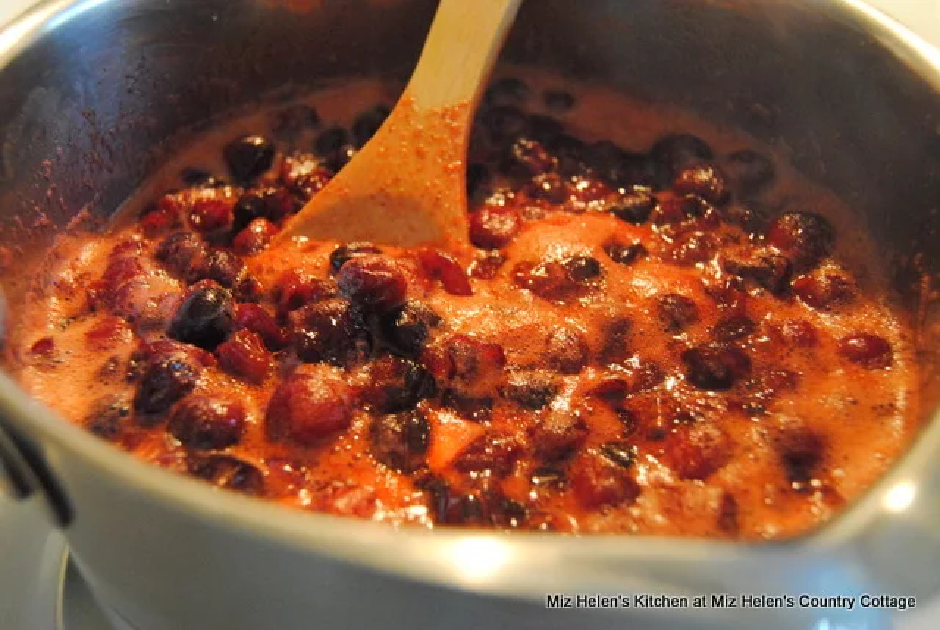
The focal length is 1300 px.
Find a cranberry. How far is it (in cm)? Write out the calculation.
Position in the image: (310, 407)
Opposite edges: (268, 428), (348, 386)
Size in pixels = √((348 - 268)² + (428 - 386)²) = 90 px
True size ≈ 1.8 cm
Distance from the camera = focal length × true size / size in pixels = 1300 × 1.8 / 90 = 26.0 cm
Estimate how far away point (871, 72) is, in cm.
29.5
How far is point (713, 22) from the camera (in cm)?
32.2
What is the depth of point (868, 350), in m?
0.280
